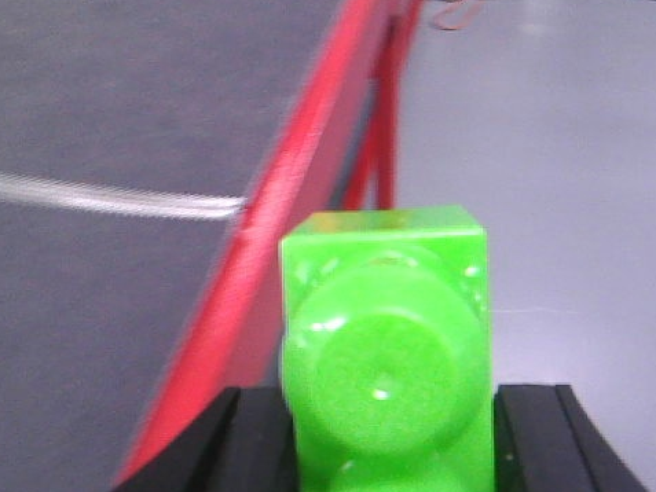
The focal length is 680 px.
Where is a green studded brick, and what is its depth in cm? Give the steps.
Location: (385, 337)
Opposite edges: (287, 406), (491, 400)
Span in pixels = sqrt((491 - 287)**2 + (406 - 400)**2) = 204 px
True span ~ 3.1 cm
Distance = focal length * true span / span in pixels = 680 * 3.1 / 204 = 10.3 cm
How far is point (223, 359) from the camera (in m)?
0.485
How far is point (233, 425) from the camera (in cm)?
10.4
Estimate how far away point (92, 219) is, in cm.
58.5
